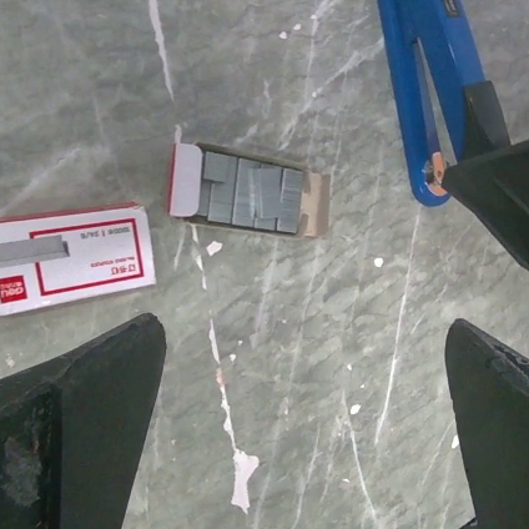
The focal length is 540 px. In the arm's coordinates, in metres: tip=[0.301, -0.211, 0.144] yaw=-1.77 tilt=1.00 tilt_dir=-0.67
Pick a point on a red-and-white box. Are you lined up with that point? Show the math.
Red-and-white box: at (66, 256)
Spot straight below the gripper: (148, 286)
Error right in the image ~ -0.039 m
Error up in the image ~ 0.016 m
Image right, in the arm's axes = (cos(yaw), sin(yaw)) = (cos(-1.77), sin(-1.77)) = (-0.198, -0.980)
Image up, in the arm's axes = (-sin(yaw), cos(yaw)) = (0.980, -0.198)
Move = error right * image right + error up * image up = -0.039 * (-0.198, -0.980) + 0.016 * (0.980, -0.198) = (0.023, 0.035) m
Target = tip + move = (0.301, -0.211) + (0.023, 0.035) = (0.324, -0.176) m
Length of the move = sqrt(0.023**2 + 0.035**2) = 0.042 m
Lined up (within 0.02 m)? 0.042 >= 0.02, so no
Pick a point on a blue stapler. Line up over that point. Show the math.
Blue stapler: at (429, 41)
Spot straight below the gripper: (148, 286)
Error right in the image ~ 0.151 m
Error up in the image ~ 0.139 m
Image right, in the arm's axes = (cos(yaw), sin(yaw)) = (cos(-1.77), sin(-1.77)) = (-0.198, -0.980)
Image up, in the arm's axes = (-sin(yaw), cos(yaw)) = (0.980, -0.198)
Move = error right * image right + error up * image up = 0.151 * (-0.198, -0.980) + 0.139 * (0.980, -0.198) = (0.106, -0.176) m
Target = tip + move = (0.301, -0.211) + (0.106, -0.176) = (0.407, -0.387) m
Length of the move = sqrt(0.106**2 + (-0.176)**2) = 0.205 m
Lined up to begin with (within 0.02 m)? 0.205 >= 0.02, so no
